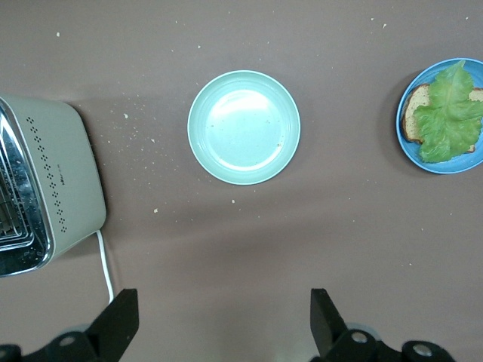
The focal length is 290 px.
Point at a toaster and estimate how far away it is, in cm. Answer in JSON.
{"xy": [53, 205], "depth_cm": 40.4}
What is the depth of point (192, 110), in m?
0.512
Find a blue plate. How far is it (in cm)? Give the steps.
Pixel: (244, 120)
Endpoints: (243, 70), (243, 184)
Apparent size = 184 − 70 = 114 px
Actual size ≈ 19.9 cm
Depth = focal length × actual size ÷ apparent size = 290 × 19.9 ÷ 114 = 50.6 cm
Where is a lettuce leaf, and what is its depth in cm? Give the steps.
Pixel: (448, 122)
Endpoints: (443, 70), (454, 156)
Apparent size = √((454 − 443)² + (156 − 70)²) = 87 px
Actual size ≈ 15.0 cm
Depth = focal length × actual size ÷ apparent size = 290 × 15.0 ÷ 87 = 50.0 cm
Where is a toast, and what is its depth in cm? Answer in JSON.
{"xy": [418, 98], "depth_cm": 50.3}
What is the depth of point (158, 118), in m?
0.534
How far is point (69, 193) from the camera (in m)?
0.442
